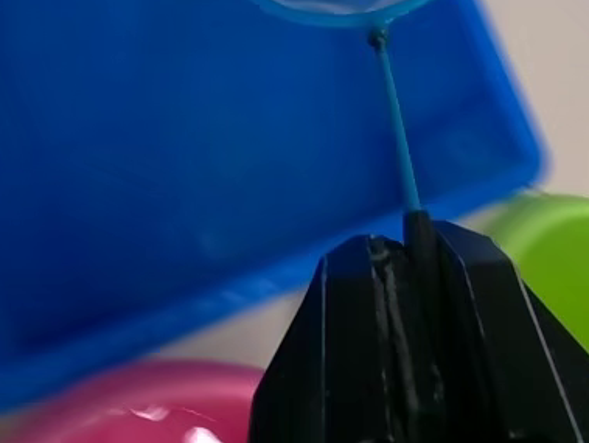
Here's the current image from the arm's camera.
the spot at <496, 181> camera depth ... 21.2 cm
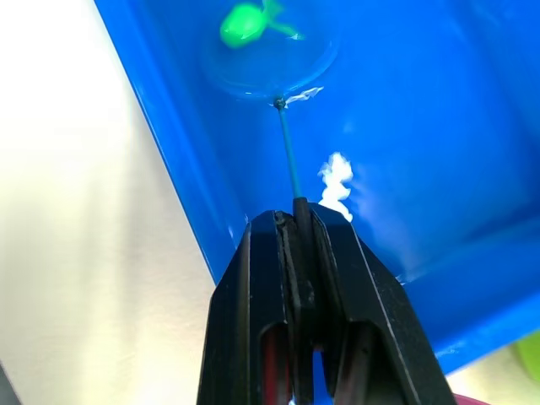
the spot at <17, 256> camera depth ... 16.1 cm
